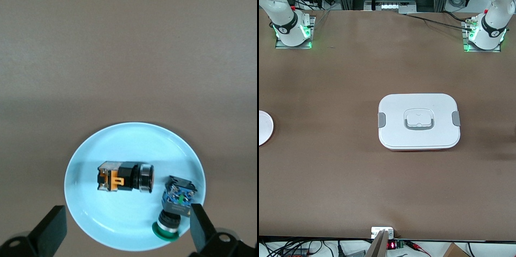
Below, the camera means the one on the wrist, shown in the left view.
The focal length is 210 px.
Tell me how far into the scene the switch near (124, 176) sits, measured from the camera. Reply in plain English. The depth of the switch near (124, 176) is 24.7 cm.
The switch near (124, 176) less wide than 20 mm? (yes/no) No.
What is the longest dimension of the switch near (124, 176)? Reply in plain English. The maximum extent of the switch near (124, 176) is roughly 6.7 cm.
